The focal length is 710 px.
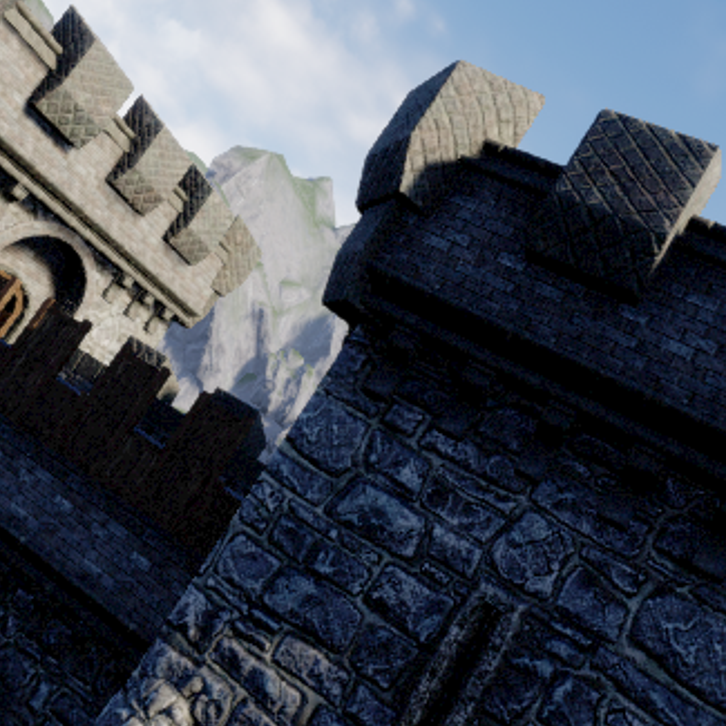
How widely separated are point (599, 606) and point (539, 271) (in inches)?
145

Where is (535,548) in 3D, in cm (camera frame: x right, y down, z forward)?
(185, 200, 743)

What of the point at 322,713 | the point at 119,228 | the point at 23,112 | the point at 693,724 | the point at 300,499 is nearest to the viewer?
the point at 693,724

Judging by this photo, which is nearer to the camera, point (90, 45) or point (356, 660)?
point (356, 660)

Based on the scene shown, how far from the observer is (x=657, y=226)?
7.33 metres

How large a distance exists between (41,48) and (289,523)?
11.4m

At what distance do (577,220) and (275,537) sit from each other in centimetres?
489

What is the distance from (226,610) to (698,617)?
199 inches

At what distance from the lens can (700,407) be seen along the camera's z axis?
7.05m

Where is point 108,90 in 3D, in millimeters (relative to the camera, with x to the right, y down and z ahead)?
(-5228, -5586, 15583)

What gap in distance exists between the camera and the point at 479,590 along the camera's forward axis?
731 centimetres

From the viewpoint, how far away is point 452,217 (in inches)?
340

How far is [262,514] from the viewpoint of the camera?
8390 mm

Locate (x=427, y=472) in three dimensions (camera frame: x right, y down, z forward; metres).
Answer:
(0.76, 1.27, 8.05)

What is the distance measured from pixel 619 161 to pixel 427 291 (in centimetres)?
248

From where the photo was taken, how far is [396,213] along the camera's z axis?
878 cm

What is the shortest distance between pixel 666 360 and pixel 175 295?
52.0 ft

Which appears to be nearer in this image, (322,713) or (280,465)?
(322,713)

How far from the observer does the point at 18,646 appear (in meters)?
12.2

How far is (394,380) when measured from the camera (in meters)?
8.43

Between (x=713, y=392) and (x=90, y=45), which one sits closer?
(x=713, y=392)

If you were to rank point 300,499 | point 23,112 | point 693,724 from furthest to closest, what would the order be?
point 23,112 > point 300,499 > point 693,724

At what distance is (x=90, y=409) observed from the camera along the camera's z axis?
1270cm
